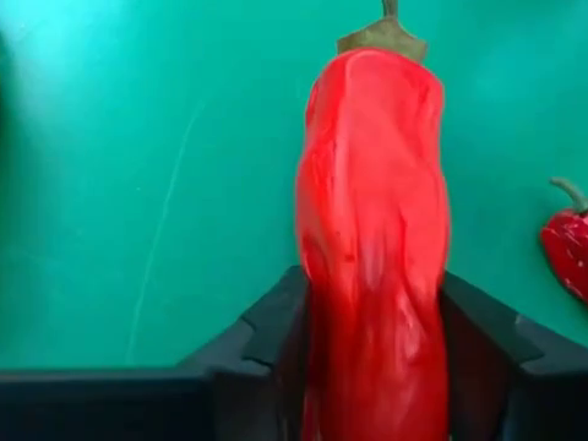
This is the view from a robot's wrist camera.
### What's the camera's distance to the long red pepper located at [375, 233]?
The long red pepper located at [375, 233] sits about 8.7 cm away.

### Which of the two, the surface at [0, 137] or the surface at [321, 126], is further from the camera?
The surface at [0, 137], by depth.

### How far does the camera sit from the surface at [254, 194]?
Maybe 12.1 cm.

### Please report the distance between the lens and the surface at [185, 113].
The surface at [185, 113] sits about 12.9 cm away.

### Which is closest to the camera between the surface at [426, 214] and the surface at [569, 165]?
Looks like the surface at [426, 214].

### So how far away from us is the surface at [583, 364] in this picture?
5.4 cm, roughly.

